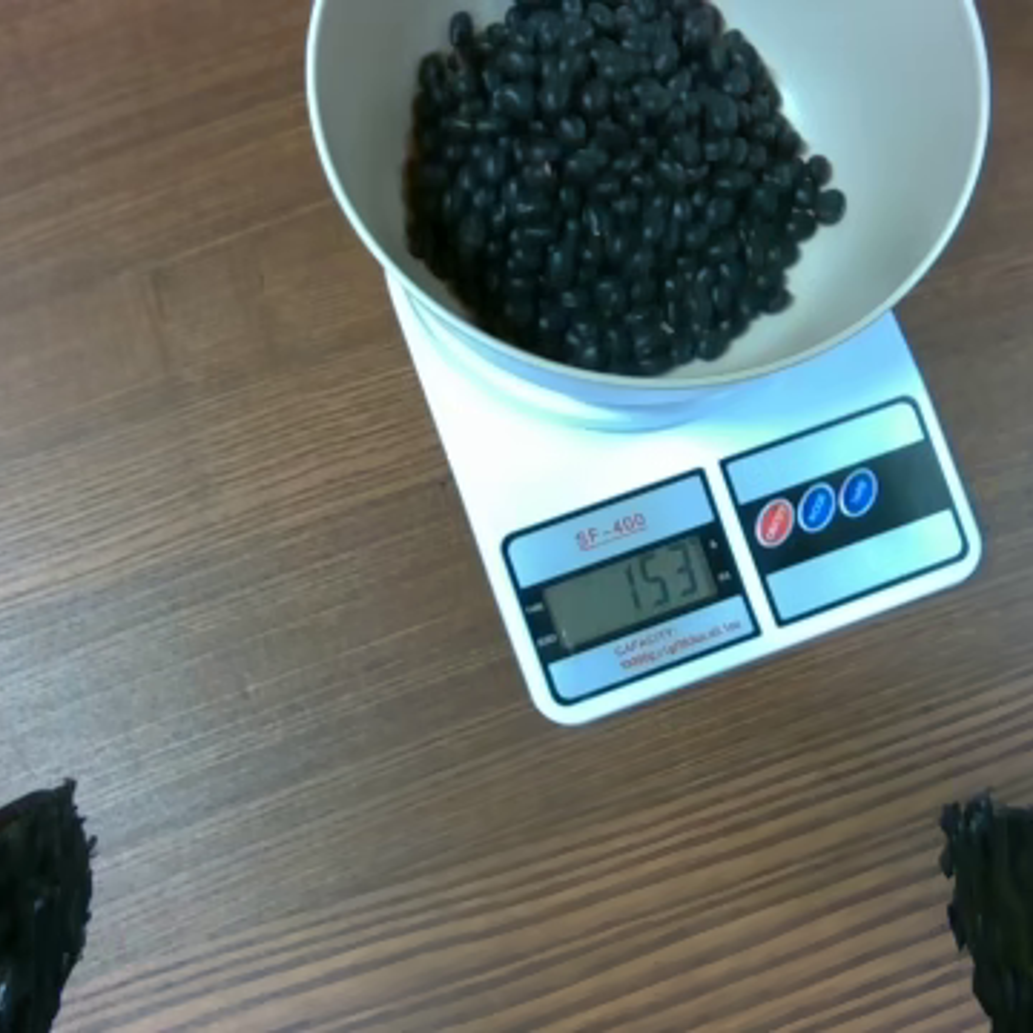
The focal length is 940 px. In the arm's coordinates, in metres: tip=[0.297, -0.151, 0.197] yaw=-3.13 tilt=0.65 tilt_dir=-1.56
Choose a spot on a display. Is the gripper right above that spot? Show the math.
Display: at (601, 604)
Going straight down, the gripper lands at: (534, 751)
Error right in the picture ≈ 0.020 m
Error up in the picture ≈ 0.046 m
Picture right, in the arm's axes = (cos(yaw), sin(yaw)) = (cos(-3.13), sin(-3.13)) = (-1.000, -0.012)
Picture up, in the arm's axes = (-sin(yaw), cos(yaw)) = (0.012, -1.000)
Move = error right × picture right + error up × picture up = 0.020 × (-1.000, -0.012) + 0.046 × (0.012, -1.000) = (-0.019, -0.046) m
Target = tip + move = (0.297, -0.151) + (-0.019, -0.046) = (0.278, -0.197) m
Distance to move = √((-0.019)² + (-0.046)²) = 0.050 m
Lined up (within 0.02 m)? 0.050 ≥ 0.02, so no
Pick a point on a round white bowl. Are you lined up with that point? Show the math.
Round white bowl: at (873, 61)
Going straight down, the gripper lands at: (534, 751)
Error right in the picture ≈ 0.094 m
Error up in the picture ≈ 0.195 m
Picture right, in the arm's axes = (cos(yaw), sin(yaw)) = (cos(-3.13), sin(-3.13)) = (-1.000, -0.012)
Picture up, in the arm's axes = (-sin(yaw), cos(yaw)) = (0.012, -1.000)
Move = error right × picture right + error up × picture up = 0.094 × (-1.000, -0.012) + 0.195 × (0.012, -1.000) = (-0.092, -0.196) m
Target = tip + move = (0.297, -0.151) + (-0.092, -0.196) = (0.205, -0.347) m
Distance to move = √((-0.092)² + (-0.196)²) = 0.217 m
Lined up (within 0.02 m)? 0.217 ≥ 0.02, so no
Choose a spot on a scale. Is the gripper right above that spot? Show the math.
Scale: at (707, 529)
Going straight down, the gripper lands at: (534, 751)
Error right in the picture ≈ 0.053 m
Error up in the picture ≈ 0.069 m
Picture right, in the arm's axes = (cos(yaw), sin(yaw)) = (cos(-3.13), sin(-3.13)) = (-1.000, -0.012)
Picture up, in the arm's axes = (-sin(yaw), cos(yaw)) = (0.012, -1.000)
Move = error right × picture right + error up × picture up = 0.053 × (-1.000, -0.012) + 0.069 × (0.012, -1.000) = (-0.052, -0.070) m
Target = tip + move = (0.297, -0.151) + (-0.052, -0.070) = (0.245, -0.221) m
Distance to move = √((-0.052)² + (-0.070)²) = 0.087 m
Lined up (within 0.02 m)? 0.087 ≥ 0.02, so no
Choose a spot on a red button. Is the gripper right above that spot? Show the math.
Red button: at (779, 515)
Going straight down, the gripper lands at: (534, 751)
Error right in the picture ≈ 0.076 m
Error up in the picture ≈ 0.074 m
Picture right, in the arm's axes = (cos(yaw), sin(yaw)) = (cos(-3.13), sin(-3.13)) = (-1.000, -0.012)
Picture up, in the arm's axes = (-sin(yaw), cos(yaw)) = (0.012, -1.000)
Move = error right × picture right + error up × picture up = 0.076 × (-1.000, -0.012) + 0.074 × (0.012, -1.000) = (-0.075, -0.075) m
Target = tip + move = (0.297, -0.151) + (-0.075, -0.075) = (0.222, -0.226) m
Distance to move = √((-0.075)² + (-0.075)²) = 0.106 m
Lined up (within 0.02 m)? 0.106 ≥ 0.02, so no
